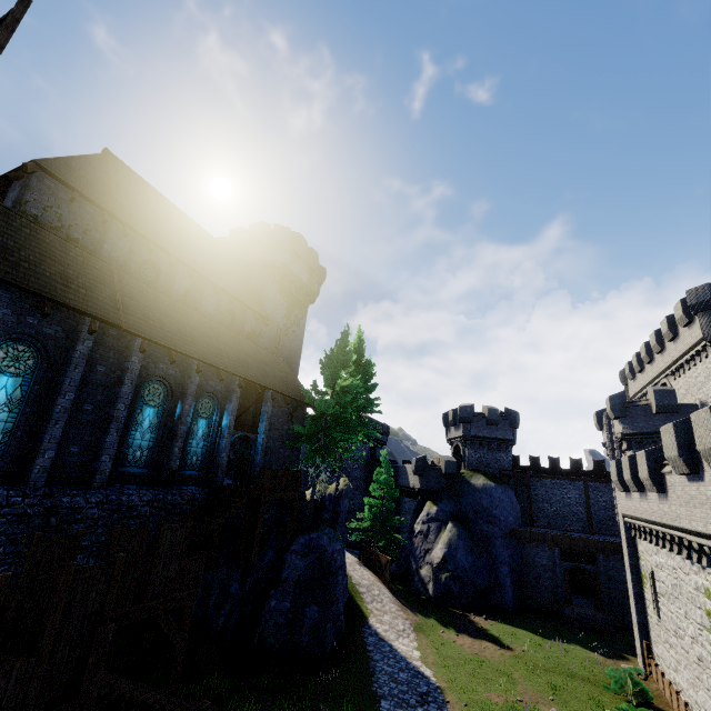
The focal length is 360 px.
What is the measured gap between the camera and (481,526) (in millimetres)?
32062

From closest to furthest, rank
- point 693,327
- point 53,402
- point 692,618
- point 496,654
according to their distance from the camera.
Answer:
point 53,402
point 692,618
point 496,654
point 693,327

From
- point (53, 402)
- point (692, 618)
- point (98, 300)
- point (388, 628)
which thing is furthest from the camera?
point (388, 628)

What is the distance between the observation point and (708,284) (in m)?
24.1

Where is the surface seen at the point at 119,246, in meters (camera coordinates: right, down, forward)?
(-11.55, -5.35, 17.39)

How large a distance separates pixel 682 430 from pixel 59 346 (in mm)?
22595

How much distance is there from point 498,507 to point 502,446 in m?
7.71

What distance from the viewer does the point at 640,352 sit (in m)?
36.5

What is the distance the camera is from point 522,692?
1723cm

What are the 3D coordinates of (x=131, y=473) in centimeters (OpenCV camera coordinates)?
(-906, 479, 1439)

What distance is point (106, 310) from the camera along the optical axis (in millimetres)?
13758

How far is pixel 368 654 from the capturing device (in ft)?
63.9

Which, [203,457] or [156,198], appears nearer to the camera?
[203,457]

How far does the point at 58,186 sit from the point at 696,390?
135 ft

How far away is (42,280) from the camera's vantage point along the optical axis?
12.0 meters

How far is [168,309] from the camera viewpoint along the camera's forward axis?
57.7 feet

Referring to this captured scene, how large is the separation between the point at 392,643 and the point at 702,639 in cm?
1463

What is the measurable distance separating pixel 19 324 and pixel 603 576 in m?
39.1

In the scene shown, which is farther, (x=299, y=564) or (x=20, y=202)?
(x=299, y=564)

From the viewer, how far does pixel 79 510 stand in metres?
12.2

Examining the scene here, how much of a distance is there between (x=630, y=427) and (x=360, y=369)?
74.1 feet

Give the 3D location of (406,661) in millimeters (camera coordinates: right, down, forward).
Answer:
(2722, 16479, 19141)

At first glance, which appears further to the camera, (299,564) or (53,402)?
(299,564)
